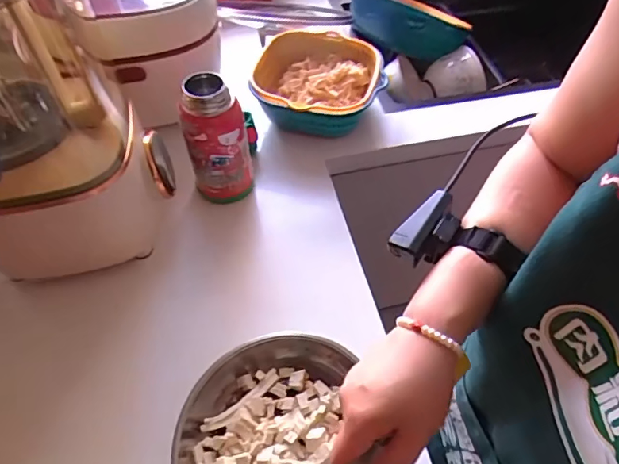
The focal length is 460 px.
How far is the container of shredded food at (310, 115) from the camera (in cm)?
79.4
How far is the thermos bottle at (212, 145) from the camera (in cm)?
62.1
